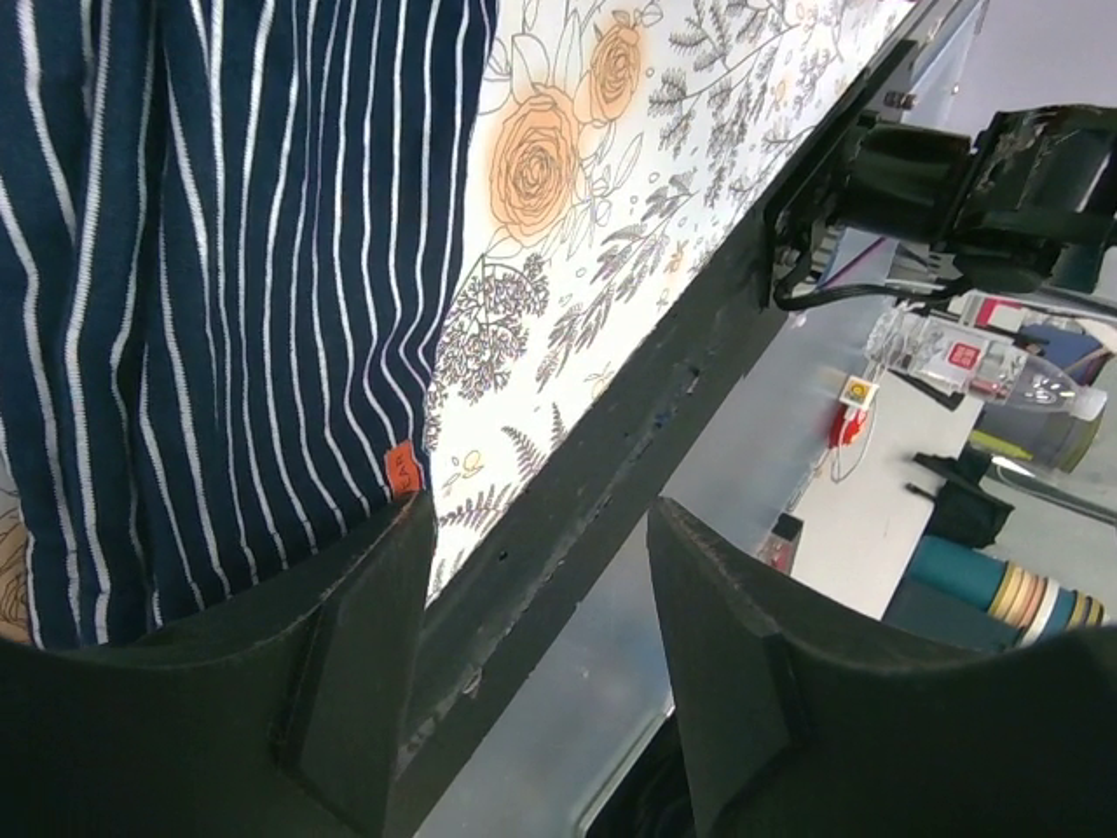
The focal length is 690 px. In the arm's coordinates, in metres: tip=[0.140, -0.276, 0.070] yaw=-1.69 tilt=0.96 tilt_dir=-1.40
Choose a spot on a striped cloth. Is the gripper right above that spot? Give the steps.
Striped cloth: at (234, 175)
Spot straight below the gripper: (366, 419)
Offset right in the picture ~ -0.035 m
Offset up in the picture ~ 0.074 m
Picture right, in the arm's axes = (cos(yaw), sin(yaw)) = (cos(-1.69), sin(-1.69)) = (-0.119, -0.993)
Picture up, in the arm's axes = (-sin(yaw), cos(yaw)) = (0.993, -0.119)
Move = offset right * picture right + offset up * picture up = -0.035 * (-0.119, -0.993) + 0.074 * (0.993, -0.119) = (0.078, 0.026) m
Goal = tip + move = (0.140, -0.276) + (0.078, 0.026) = (0.218, -0.250) m
Distance to move = sqrt(0.078**2 + 0.026**2) = 0.082 m
Lined up (within 0.02 m)? 0.082 >= 0.02, so no
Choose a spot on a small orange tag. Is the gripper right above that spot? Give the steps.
Small orange tag: at (405, 475)
Spot straight below the gripper: (366, 419)
Offset right in the picture ~ -0.016 m (measured in the arm's xy plane; from this camera angle, the point appears right of the landing spot)
Offset up in the picture ~ 0.008 m (measured in the arm's xy plane; from this camera angle, the point appears below the landing spot)
Picture right, in the arm's axes = (cos(yaw), sin(yaw)) = (cos(-1.69), sin(-1.69)) = (-0.119, -0.993)
Picture up, in the arm's axes = (-sin(yaw), cos(yaw)) = (0.993, -0.119)
Move = offset right * picture right + offset up * picture up = -0.016 * (-0.119, -0.993) + 0.008 * (0.993, -0.119) = (0.010, 0.015) m
Goal = tip + move = (0.140, -0.276) + (0.010, 0.015) = (0.150, -0.261) m
Distance to move = sqrt(0.010**2 + 0.015**2) = 0.018 m
Lined up (within 0.02 m)? 0.018 < 0.02, so yes
